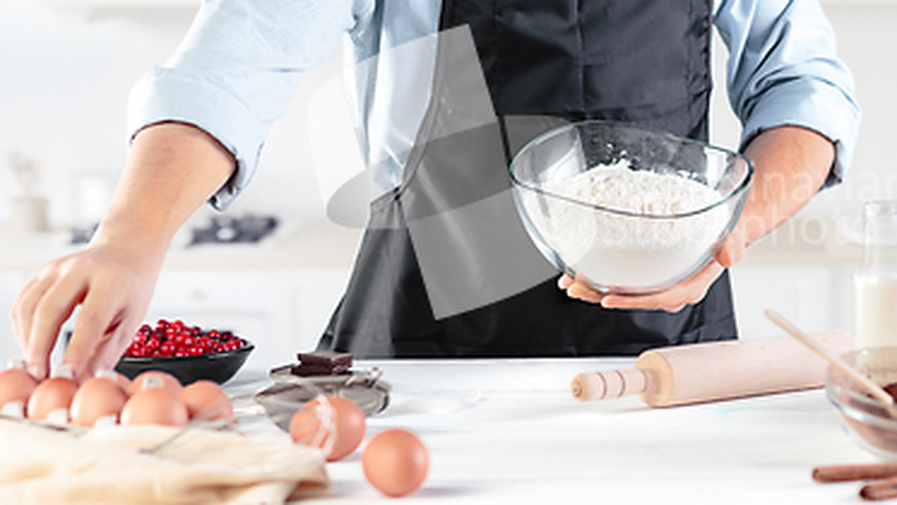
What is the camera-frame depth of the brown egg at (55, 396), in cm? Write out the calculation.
Opposite edges: (27, 406), (77, 387)
Actual size parallel to the image plane: about 4.5 cm
Apparent size = sqrt((77 - 27)^2 + (406 - 387)^2) = 53 px
Focal length: about 1170 px
Distance from the camera = focal length * actual size / apparent size = 1170 * 4.5 / 53 = 99.3 cm
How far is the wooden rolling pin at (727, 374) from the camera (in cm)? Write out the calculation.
Opposite edges: (570, 383), (852, 347)
Actual size parallel to the image plane: about 29.9 cm
Apparent size = sqrt((852 - 570)^2 + (383 - 347)^2) = 284 px
Distance from the camera = focal length * actual size / apparent size = 1170 * 29.9 / 284 = 123.2 cm
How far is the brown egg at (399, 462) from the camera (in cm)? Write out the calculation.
Opposite edges: (395, 428), (395, 497)
Actual size parallel to the image plane: about 5.6 cm
Apparent size = 497 - 428 = 69 px
Distance from the camera = focal length * actual size / apparent size = 1170 * 5.6 / 69 = 95.0 cm
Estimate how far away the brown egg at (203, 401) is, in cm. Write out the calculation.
Opposite edges: (182, 400), (231, 400)
Actual size parallel to the image plane: about 4.3 cm
Apparent size = 231 - 182 = 49 px
Distance from the camera = focal length * actual size / apparent size = 1170 * 4.3 / 49 = 102.7 cm
